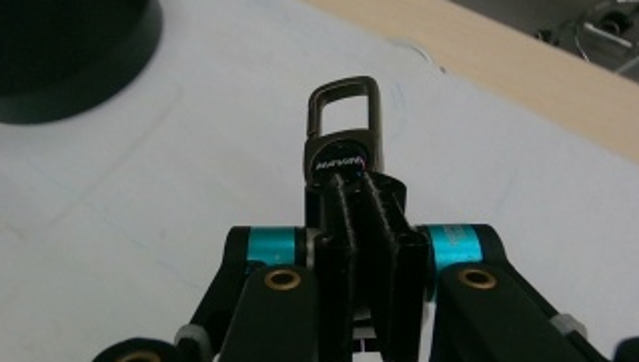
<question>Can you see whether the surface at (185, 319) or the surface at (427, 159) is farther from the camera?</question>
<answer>The surface at (427, 159)</answer>
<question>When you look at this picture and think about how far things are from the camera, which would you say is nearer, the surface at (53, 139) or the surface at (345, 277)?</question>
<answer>The surface at (345, 277)</answer>
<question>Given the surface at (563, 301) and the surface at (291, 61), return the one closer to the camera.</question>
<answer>The surface at (563, 301)</answer>
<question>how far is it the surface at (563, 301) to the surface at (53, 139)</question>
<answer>About 307 mm</answer>
